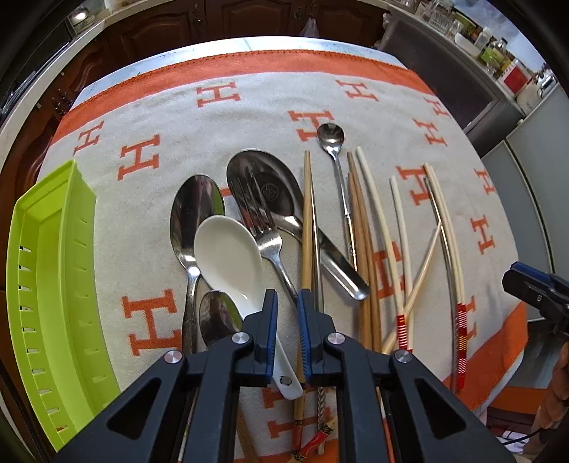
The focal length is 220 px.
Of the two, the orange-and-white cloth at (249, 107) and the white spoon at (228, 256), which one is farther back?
The orange-and-white cloth is further away.

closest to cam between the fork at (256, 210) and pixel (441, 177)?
Should be the fork at (256, 210).

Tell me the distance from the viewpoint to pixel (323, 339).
Depth: 78 mm.

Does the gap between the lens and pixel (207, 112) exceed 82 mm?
yes

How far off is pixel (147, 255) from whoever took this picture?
I'd say 139 mm.

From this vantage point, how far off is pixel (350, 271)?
Somewhere near 139 mm.

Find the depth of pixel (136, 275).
I'd say 134 mm.

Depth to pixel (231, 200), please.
That's 158 mm.

